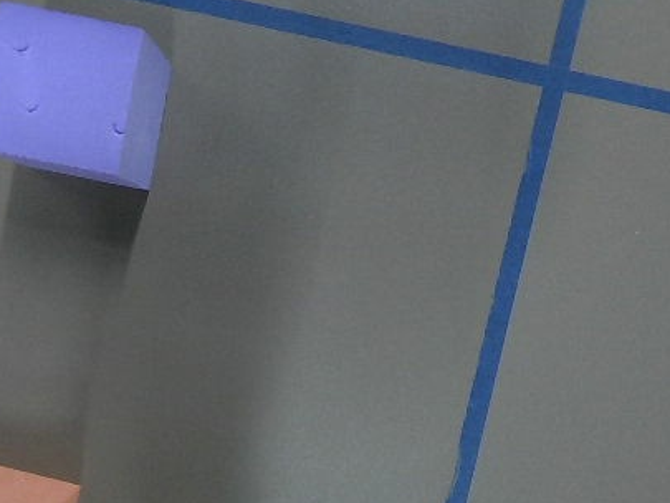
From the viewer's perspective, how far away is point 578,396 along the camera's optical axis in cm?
37.3

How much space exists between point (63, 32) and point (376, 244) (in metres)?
0.168

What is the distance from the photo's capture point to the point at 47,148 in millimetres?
306

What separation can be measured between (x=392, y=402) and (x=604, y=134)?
16.4 cm

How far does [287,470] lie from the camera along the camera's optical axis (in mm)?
367

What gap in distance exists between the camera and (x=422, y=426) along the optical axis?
0.370m

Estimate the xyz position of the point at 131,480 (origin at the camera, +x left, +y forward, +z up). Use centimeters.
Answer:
(9.9, 36.4, -11.2)

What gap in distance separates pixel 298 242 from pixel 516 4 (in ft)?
0.507

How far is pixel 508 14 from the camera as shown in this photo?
1.231ft

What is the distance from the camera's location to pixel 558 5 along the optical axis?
376 mm

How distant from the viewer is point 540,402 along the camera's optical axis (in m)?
0.372

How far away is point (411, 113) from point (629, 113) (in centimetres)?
10.4

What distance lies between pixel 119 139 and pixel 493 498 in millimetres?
242

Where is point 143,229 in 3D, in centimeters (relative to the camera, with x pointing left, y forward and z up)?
(9.3, 36.7, 1.1)

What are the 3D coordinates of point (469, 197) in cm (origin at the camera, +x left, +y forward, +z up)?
(-6.4, 37.3, 2.6)

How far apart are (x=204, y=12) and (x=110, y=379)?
7.24 inches

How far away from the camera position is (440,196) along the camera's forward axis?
0.372m

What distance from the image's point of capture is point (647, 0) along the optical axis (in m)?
0.378
